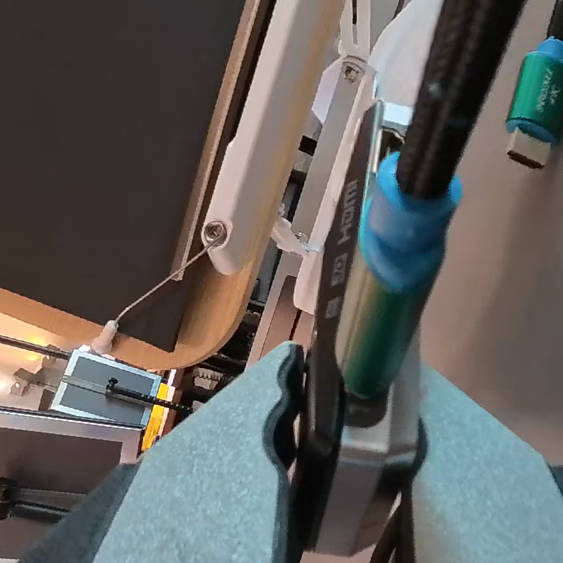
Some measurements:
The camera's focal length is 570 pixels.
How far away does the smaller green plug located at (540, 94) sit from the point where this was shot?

195 millimeters

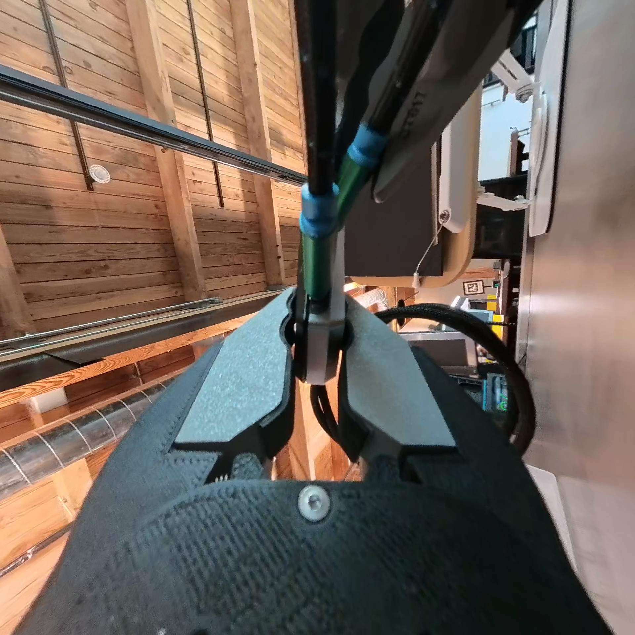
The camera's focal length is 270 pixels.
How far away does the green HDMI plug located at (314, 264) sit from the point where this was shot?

81 millimeters

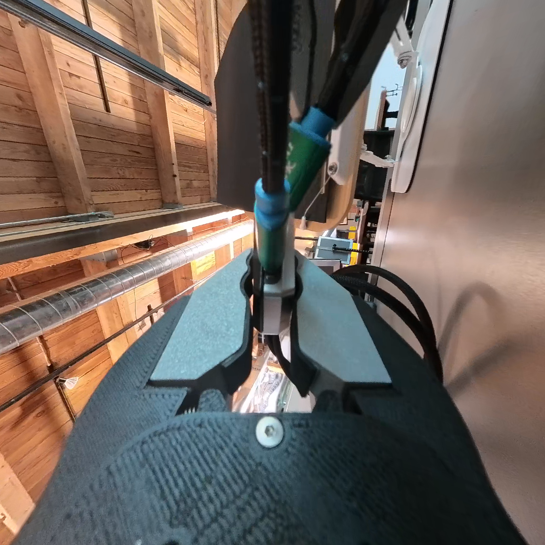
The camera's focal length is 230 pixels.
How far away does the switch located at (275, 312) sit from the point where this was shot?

97 millimeters

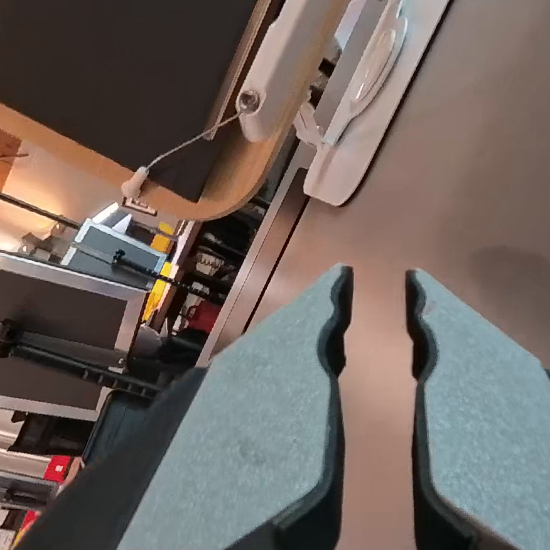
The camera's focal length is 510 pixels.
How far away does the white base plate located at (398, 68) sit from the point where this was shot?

375 millimeters

